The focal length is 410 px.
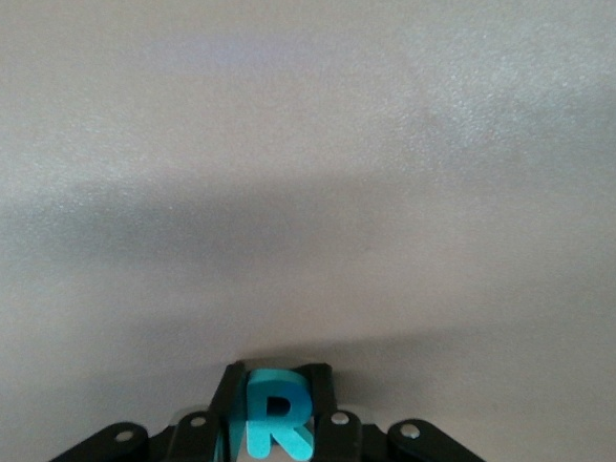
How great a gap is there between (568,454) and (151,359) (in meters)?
0.17

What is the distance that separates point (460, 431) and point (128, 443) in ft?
0.39

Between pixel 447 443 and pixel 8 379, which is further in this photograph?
pixel 8 379

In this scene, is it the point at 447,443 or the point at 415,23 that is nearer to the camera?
the point at 447,443

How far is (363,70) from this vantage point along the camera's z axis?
0.14 m

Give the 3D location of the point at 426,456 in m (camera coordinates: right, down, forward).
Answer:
(0.029, 0.055, 0.097)

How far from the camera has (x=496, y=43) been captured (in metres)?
0.13

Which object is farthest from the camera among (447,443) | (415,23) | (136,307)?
(136,307)

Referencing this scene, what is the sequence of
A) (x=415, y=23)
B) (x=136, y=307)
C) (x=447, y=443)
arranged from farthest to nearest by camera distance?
(x=136, y=307)
(x=415, y=23)
(x=447, y=443)

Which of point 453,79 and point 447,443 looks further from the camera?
point 453,79

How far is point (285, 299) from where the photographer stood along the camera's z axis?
0.493 feet

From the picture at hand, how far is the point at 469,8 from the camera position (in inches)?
5.21

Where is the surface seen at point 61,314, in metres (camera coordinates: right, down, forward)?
(-0.097, 0.033, 0.157)

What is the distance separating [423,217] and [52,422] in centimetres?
17.0

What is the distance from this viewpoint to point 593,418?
151 millimetres

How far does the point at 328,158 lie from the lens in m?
0.14

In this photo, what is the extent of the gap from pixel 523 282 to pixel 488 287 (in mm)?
12

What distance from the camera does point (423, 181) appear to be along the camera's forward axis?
0.14 m

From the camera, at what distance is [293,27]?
0.14 m

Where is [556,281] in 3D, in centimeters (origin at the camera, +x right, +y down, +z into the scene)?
(8.9, 1.8, 14.4)

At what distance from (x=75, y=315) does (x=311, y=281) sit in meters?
0.09

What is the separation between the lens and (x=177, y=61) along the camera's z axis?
0.14 meters

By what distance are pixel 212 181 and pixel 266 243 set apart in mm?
29
